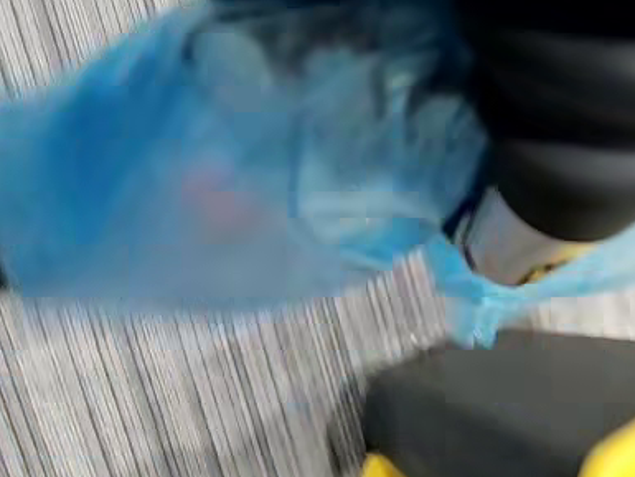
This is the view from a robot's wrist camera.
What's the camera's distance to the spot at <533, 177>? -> approx. 6.0 cm
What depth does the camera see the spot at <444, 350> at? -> approx. 63.1 cm
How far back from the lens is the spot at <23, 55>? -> approx. 54.8 cm
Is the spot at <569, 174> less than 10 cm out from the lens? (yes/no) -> yes
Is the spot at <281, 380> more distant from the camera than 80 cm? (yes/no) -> no
